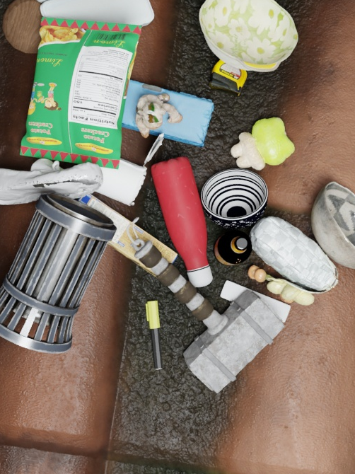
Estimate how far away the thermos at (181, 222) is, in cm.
118.7
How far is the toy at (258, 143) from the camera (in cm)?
122.5
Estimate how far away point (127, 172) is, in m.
1.141
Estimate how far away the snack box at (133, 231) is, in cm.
118.7
